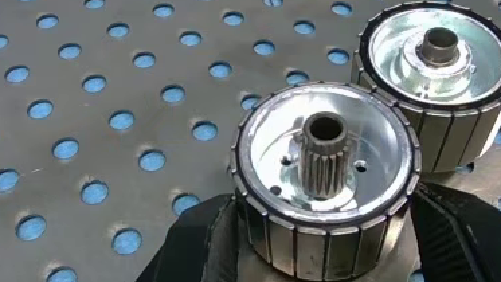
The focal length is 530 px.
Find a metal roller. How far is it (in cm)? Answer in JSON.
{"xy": [450, 69], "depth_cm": 11.5}
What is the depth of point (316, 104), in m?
0.121
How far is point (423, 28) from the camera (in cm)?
12.5
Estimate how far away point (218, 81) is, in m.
0.146
